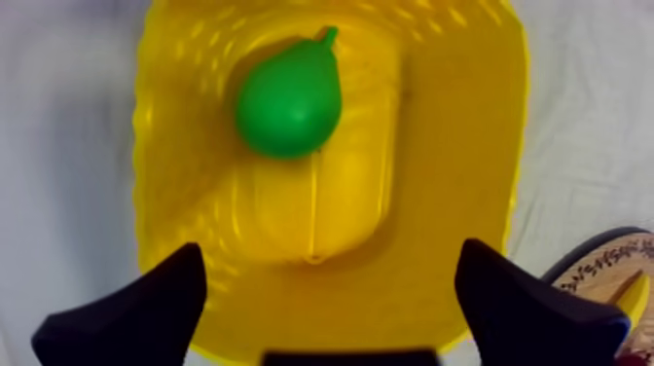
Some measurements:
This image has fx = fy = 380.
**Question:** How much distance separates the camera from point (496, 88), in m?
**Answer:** 0.187m

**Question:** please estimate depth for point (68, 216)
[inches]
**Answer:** 10.9in

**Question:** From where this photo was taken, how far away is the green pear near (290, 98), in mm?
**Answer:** 206mm

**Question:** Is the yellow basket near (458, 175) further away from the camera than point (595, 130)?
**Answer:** no

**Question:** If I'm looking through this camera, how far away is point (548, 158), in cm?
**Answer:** 30.0cm

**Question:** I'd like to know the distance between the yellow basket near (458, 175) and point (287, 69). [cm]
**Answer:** 12.3cm

